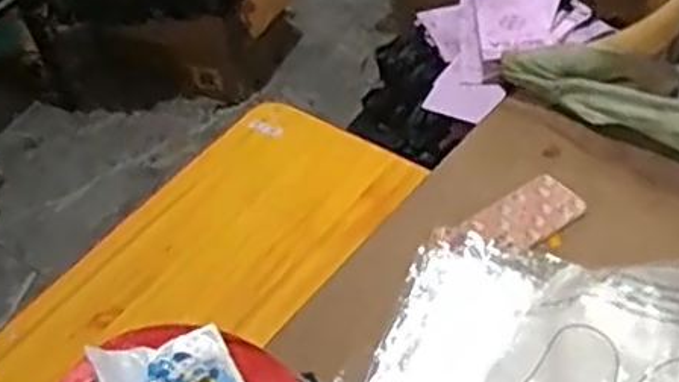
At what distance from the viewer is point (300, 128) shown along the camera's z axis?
128.8 cm

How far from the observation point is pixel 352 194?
123.2 cm

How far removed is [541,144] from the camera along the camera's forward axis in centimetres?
124.9

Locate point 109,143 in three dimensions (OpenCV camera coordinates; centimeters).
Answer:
(-61.3, -12.5, 228.8)

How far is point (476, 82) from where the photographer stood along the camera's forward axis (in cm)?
152.7

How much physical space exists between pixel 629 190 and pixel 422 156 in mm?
485

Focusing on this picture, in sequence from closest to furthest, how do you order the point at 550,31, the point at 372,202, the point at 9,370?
the point at 9,370
the point at 372,202
the point at 550,31

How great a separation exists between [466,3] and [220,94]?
0.918 metres

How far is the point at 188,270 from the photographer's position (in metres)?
1.136

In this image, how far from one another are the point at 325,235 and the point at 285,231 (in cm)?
5.5

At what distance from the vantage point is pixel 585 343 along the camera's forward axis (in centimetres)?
62.5

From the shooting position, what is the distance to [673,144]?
124.9cm

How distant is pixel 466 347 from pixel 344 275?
0.465 m

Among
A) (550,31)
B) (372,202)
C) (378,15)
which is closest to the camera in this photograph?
(372,202)

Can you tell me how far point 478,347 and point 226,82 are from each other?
6.027 ft

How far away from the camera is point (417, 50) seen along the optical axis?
1.649 meters

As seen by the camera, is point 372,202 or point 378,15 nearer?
point 372,202

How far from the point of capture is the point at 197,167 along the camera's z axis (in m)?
1.255

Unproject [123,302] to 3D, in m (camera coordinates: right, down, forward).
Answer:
(-0.279, 0.145, 1.099)

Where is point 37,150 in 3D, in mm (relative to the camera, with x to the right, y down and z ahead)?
(-798, -104, 2255)

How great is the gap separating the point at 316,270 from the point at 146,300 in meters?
0.224

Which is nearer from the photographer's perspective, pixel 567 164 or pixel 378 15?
pixel 567 164

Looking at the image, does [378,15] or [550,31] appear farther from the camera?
[378,15]
